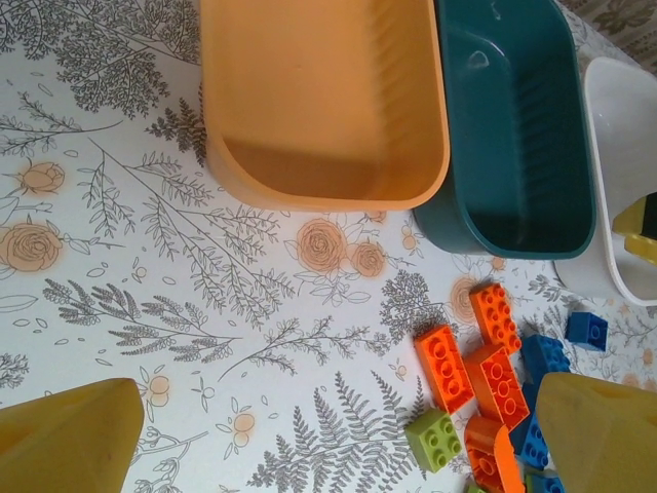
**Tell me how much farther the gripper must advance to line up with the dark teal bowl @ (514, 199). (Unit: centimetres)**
30.6

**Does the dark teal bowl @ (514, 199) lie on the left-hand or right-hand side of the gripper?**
right

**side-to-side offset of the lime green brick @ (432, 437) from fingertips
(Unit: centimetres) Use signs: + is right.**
+7.1

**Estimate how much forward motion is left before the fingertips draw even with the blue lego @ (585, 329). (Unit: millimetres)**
248

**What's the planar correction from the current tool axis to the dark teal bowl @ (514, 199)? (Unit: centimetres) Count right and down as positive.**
(+17.8, +5.8)

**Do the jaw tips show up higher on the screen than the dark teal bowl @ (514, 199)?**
no

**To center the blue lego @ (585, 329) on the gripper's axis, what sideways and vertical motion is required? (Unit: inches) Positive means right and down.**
(+9.8, +6.8)

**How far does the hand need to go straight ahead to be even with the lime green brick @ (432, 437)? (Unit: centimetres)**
13.0

